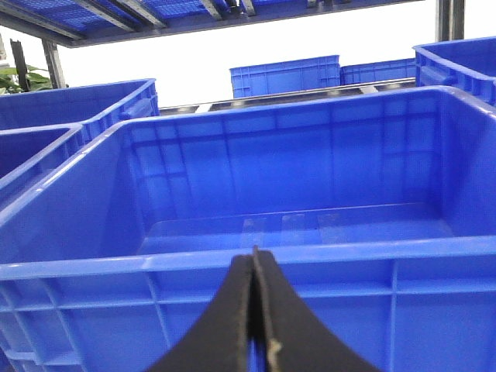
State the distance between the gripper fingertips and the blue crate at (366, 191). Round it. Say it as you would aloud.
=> forty-three centimetres
